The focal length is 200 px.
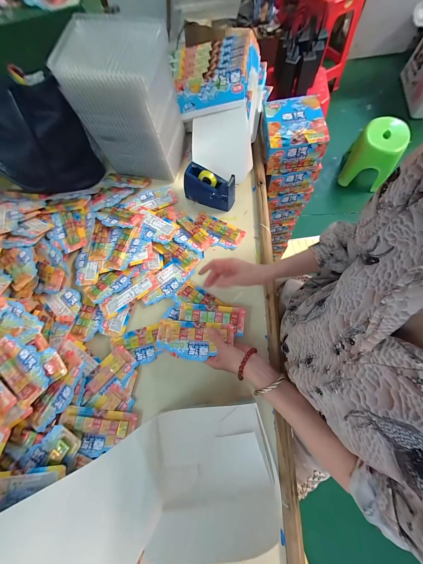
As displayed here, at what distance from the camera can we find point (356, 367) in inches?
8.00

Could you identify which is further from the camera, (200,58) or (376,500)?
(200,58)

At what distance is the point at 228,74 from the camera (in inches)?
21.41

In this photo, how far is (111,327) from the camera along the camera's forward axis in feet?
1.536

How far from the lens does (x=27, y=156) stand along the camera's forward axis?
507mm

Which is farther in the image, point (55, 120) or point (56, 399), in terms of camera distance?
point (55, 120)

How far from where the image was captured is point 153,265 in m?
0.517

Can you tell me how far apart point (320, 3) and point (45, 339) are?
2003 mm

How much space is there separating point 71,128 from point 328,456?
0.854 m

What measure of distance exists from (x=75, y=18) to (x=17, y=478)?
34.51 inches

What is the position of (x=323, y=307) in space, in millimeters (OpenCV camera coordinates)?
(154, 35, 273)

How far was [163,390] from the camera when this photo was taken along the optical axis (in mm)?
422

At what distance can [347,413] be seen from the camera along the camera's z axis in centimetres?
21.6

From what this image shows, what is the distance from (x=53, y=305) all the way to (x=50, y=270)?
8.8 cm

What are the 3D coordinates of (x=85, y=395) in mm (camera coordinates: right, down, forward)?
(-262, 237, 407)

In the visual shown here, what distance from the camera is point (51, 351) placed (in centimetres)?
39.5

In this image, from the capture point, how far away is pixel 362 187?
127.2 cm

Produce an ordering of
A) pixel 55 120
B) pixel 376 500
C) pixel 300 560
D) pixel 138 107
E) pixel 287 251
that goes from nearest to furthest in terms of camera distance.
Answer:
pixel 376 500 → pixel 300 560 → pixel 138 107 → pixel 55 120 → pixel 287 251

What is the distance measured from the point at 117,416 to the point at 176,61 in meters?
0.994

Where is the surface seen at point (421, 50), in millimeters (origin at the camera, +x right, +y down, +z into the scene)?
(1307, -1436, 1275)

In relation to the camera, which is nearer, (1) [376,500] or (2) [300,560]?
(1) [376,500]

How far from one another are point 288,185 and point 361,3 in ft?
5.119

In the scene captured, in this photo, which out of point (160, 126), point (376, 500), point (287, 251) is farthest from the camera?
point (287, 251)
